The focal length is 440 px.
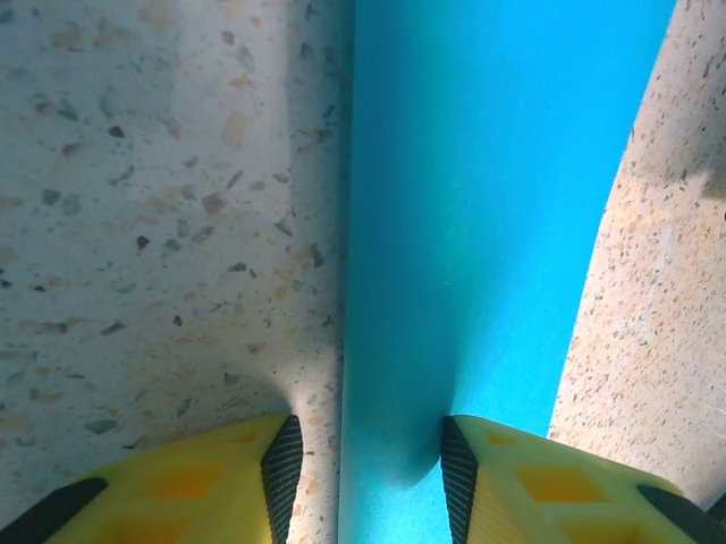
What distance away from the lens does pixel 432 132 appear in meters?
0.08

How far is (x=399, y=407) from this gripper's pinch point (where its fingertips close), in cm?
0.9

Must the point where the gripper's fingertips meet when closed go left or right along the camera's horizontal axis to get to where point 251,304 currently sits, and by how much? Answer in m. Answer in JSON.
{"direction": "left", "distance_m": 0.021}

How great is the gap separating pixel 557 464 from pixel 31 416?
0.08 m

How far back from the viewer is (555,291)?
0.12 metres

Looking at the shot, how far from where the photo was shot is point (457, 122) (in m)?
0.08

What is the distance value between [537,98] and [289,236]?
0.180ft

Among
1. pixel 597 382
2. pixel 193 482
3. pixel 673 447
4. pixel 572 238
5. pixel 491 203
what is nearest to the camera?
pixel 193 482

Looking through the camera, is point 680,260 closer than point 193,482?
No

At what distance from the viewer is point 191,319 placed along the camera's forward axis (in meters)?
0.07

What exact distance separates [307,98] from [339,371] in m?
0.06

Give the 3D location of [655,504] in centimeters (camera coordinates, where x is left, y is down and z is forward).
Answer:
(-3.7, 3.0, 5.6)

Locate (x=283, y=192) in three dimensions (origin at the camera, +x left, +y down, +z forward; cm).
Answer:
(1.3, -1.3, 7.3)

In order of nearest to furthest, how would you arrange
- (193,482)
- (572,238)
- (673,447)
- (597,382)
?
1. (193,482)
2. (572,238)
3. (597,382)
4. (673,447)

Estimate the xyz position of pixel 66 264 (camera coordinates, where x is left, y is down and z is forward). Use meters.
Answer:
(0.041, -0.001, 0.060)

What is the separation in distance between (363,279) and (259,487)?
0.04 m

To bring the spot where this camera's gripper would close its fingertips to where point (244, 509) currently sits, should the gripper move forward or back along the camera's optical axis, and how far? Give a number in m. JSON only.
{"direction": "back", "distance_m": 0.034}

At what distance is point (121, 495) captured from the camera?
5.8 cm

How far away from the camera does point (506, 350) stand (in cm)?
11.3

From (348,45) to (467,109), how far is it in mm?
23

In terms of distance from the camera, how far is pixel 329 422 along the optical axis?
0.10 m

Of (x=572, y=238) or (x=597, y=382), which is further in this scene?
(x=597, y=382)

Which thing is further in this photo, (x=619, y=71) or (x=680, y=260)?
(x=680, y=260)

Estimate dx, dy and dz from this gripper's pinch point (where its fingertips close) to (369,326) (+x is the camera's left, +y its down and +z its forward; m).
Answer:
(0.000, -0.023, -0.005)

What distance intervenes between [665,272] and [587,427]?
0.220ft

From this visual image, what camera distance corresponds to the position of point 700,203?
15.6 cm

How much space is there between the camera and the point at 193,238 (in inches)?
2.69
